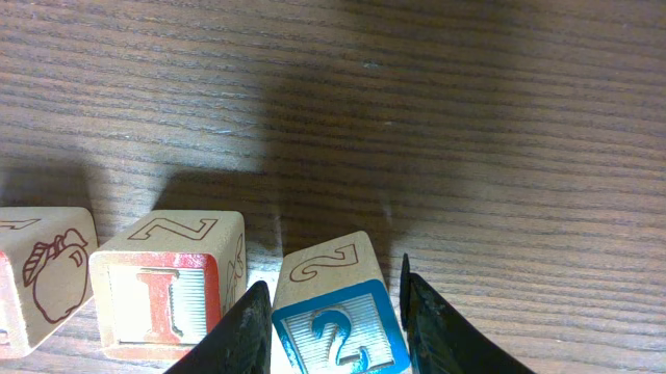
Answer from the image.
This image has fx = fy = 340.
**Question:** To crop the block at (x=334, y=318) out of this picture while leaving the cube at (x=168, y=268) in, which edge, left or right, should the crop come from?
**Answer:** right

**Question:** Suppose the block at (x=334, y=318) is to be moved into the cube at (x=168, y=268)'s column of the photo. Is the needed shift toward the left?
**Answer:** yes

